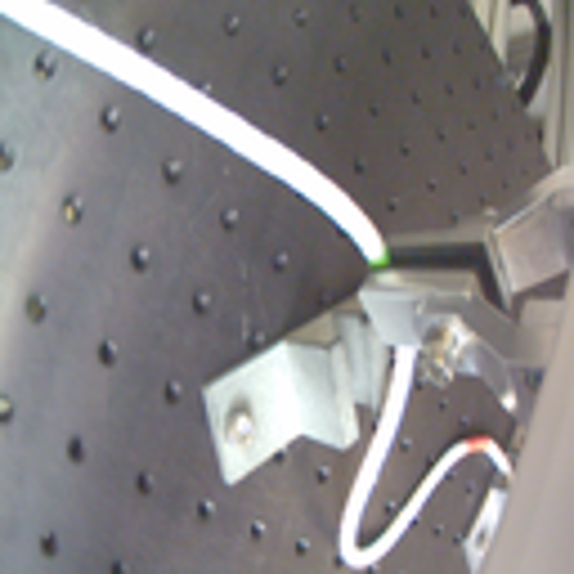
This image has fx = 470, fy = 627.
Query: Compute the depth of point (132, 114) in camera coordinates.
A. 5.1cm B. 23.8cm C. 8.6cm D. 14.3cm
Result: D
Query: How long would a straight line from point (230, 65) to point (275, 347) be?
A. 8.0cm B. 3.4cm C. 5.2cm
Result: A
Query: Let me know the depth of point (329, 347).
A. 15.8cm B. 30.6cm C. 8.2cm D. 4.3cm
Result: A
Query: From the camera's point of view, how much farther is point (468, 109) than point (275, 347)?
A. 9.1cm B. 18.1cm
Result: A
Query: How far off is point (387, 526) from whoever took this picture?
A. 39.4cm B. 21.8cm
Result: B
